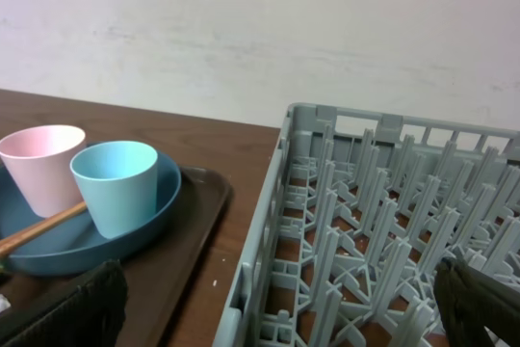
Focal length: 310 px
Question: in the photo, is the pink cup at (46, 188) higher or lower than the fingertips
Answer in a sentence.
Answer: The pink cup at (46, 188) is higher in the photo.

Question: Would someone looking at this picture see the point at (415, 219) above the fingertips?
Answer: Yes.

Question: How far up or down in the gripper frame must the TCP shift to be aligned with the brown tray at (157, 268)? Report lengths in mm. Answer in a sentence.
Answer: For the arm to point straight at the brown tray at (157, 268), its up/down shift in the gripper frame is 139 millimetres down.

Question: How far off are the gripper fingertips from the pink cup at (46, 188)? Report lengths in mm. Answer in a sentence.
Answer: From the fingertips, the distance to the pink cup at (46, 188) comes to 310 millimetres.

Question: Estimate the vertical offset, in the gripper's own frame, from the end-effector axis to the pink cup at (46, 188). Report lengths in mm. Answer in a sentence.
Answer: The up/down move of the end effector in its own frame that lines it up with the pink cup at (46, 188) is 71 millimetres down.

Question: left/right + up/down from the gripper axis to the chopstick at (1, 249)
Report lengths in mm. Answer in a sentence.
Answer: Aligning the claw with the chopstick at (1, 249) in gripper coordinates takes 204 millimetres left and 77 millimetres down.

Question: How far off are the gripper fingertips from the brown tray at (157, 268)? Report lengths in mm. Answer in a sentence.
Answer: From the fingertips, the distance to the brown tray at (157, 268) comes to 242 millimetres.

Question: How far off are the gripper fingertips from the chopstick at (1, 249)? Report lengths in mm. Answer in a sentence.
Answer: From the fingertips, the distance to the chopstick at (1, 249) comes to 246 millimetres.

